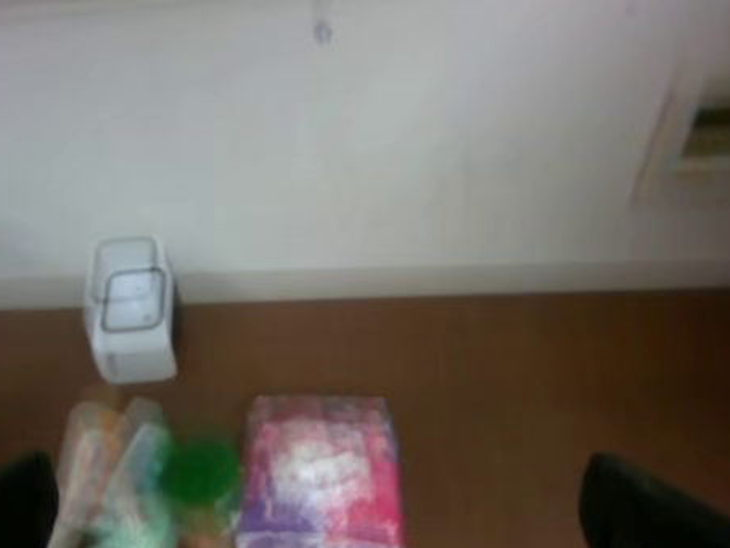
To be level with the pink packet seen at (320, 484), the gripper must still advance 0.246 m.
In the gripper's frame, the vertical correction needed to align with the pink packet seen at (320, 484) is 0.250 m down.
